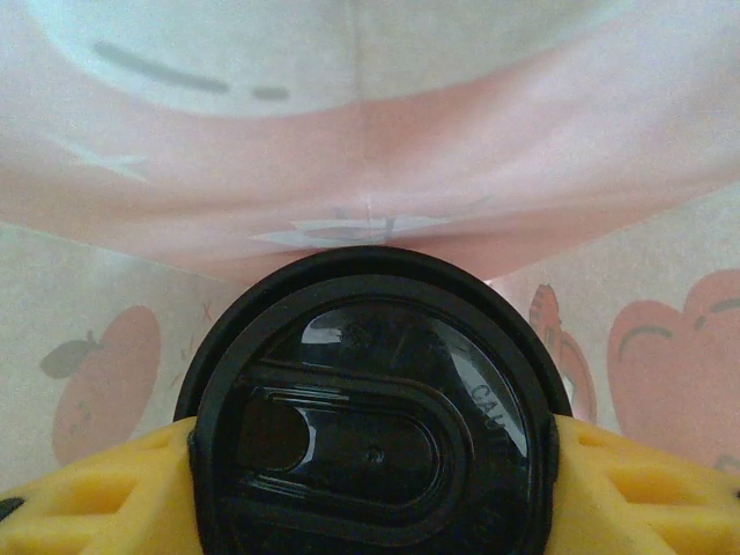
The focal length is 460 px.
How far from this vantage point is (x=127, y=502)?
6.3 centimetres

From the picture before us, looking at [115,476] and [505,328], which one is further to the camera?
[505,328]

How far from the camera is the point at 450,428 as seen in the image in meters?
0.085

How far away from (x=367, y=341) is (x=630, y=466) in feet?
0.161

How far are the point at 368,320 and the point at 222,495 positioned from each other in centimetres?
4.1

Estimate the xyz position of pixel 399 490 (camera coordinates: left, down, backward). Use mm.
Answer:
(-5, 41, -86)

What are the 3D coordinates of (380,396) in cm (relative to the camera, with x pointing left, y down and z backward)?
(-0.2, 2.2, -8.6)

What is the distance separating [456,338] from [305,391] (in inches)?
1.23

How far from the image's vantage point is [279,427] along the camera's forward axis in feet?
0.284

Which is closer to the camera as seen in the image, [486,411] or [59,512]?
[59,512]

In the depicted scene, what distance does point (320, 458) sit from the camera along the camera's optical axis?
86 mm

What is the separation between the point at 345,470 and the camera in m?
0.086

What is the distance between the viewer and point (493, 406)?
8.8cm

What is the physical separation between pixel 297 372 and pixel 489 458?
4.0 cm

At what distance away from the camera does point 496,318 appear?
0.099 metres

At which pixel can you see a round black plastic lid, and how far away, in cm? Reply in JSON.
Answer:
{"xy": [370, 439], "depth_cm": 8.7}

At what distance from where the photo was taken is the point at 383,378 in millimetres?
88
